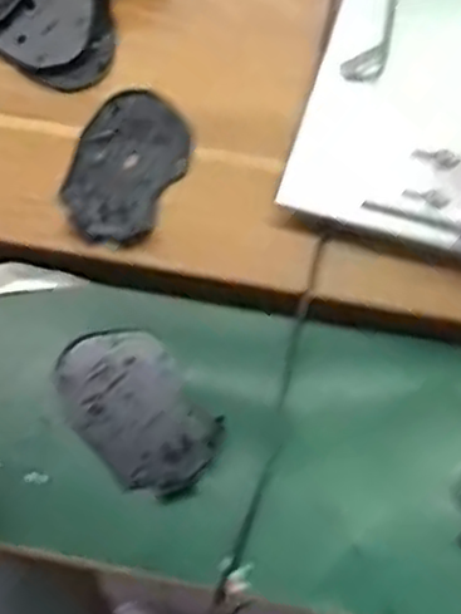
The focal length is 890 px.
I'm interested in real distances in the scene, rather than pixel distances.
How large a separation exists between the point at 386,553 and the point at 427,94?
11.35 inches

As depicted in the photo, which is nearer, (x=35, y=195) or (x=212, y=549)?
(x=212, y=549)

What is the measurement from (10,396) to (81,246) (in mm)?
103

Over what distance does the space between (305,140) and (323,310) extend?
4.33 inches

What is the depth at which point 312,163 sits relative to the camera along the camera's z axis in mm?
560

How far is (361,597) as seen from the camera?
0.52 meters

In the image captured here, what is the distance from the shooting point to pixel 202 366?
556 mm

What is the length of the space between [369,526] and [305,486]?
4.5 centimetres

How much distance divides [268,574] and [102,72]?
13.95 inches

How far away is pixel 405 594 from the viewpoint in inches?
20.63

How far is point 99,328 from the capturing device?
566mm

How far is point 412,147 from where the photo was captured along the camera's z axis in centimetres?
55.9

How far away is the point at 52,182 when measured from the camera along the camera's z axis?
0.58m

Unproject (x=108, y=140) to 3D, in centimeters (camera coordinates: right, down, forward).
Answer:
(-8.1, -11.0, 59.2)

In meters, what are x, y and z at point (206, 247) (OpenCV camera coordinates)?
(-0.015, -0.037, 0.560)

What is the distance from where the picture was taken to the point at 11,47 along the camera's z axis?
0.61 metres

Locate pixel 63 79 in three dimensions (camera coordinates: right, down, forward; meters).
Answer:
(-0.115, -0.156, 0.618)

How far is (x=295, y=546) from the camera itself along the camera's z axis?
521 mm

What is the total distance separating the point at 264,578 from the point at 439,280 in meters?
0.21
